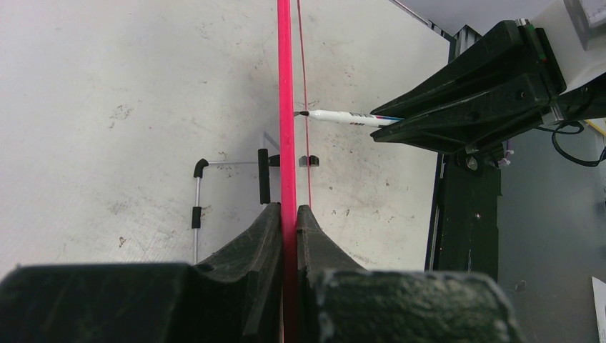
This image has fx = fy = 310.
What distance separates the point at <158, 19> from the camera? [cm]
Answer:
43.9 centimeters
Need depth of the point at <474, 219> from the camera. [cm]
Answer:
56.8 centimeters
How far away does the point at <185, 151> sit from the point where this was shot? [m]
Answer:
0.398 meters
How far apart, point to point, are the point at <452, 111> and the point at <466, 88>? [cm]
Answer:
2.6 centimeters
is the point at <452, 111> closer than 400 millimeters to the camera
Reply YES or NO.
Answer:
YES
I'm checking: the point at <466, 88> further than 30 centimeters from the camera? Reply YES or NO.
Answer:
NO
